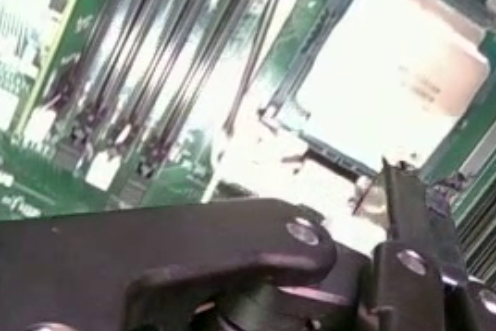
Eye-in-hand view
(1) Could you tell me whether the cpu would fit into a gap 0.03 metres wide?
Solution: No
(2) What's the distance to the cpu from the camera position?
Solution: 0.198 metres
